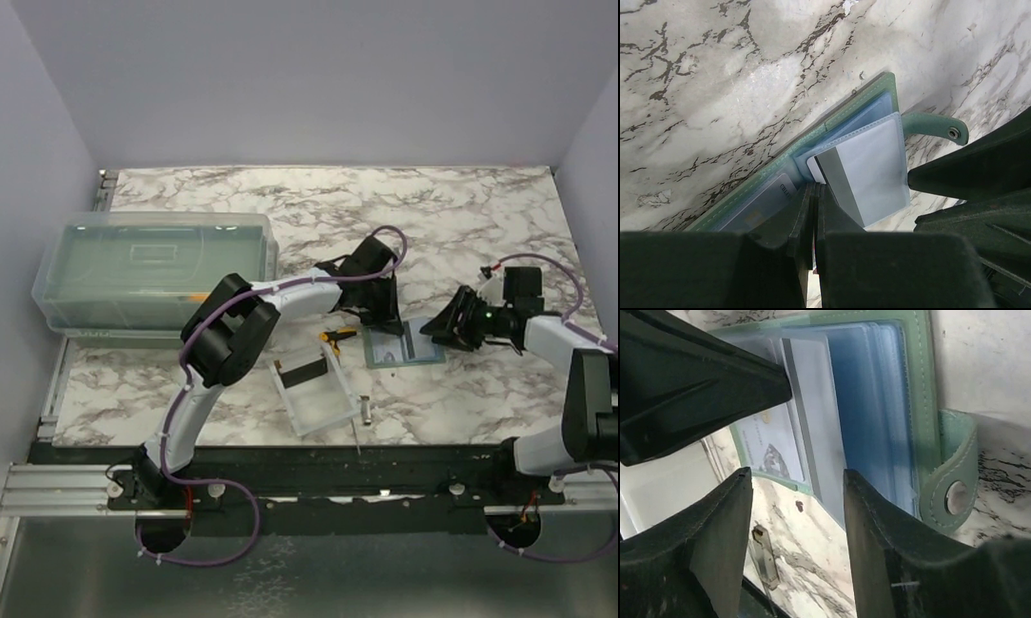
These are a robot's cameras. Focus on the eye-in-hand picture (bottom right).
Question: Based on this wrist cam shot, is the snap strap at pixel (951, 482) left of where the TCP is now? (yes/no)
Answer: no

